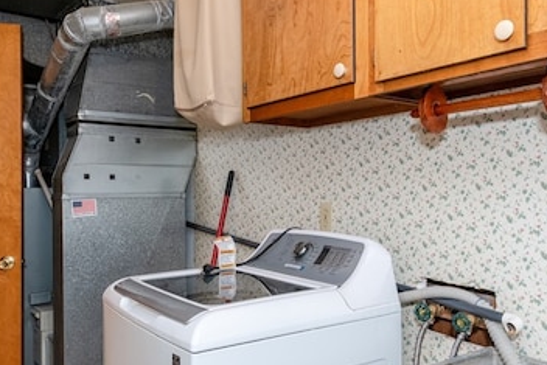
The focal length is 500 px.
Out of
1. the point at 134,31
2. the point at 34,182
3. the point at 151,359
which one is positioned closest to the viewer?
the point at 151,359

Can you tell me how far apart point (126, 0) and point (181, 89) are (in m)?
0.98

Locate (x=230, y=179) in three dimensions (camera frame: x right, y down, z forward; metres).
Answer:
(-0.22, -0.02, 2.65)

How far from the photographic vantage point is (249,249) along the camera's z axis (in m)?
2.55

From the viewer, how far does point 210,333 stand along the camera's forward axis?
1241 mm

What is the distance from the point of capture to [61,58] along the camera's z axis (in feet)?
8.19

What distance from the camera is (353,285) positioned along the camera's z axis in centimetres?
153

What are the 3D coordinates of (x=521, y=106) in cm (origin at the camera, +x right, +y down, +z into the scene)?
(71, -22, 142)

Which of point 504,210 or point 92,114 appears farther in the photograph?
point 92,114

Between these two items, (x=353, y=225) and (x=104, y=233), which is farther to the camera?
(x=104, y=233)

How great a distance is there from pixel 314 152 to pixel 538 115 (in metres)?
0.97

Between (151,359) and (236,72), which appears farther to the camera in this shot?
(236,72)

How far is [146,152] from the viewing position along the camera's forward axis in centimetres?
284

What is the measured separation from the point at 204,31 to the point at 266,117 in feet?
1.37

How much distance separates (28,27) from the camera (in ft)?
10.9

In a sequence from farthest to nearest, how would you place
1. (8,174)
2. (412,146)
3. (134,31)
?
(8,174), (134,31), (412,146)

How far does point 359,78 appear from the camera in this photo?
1436 millimetres

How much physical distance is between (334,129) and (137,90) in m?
1.29

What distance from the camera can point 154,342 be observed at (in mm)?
1374

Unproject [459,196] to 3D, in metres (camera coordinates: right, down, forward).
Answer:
(0.59, 0.05, 1.58)

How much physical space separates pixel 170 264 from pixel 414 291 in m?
1.74

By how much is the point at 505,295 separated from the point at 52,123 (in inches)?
110

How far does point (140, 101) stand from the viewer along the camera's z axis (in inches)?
111
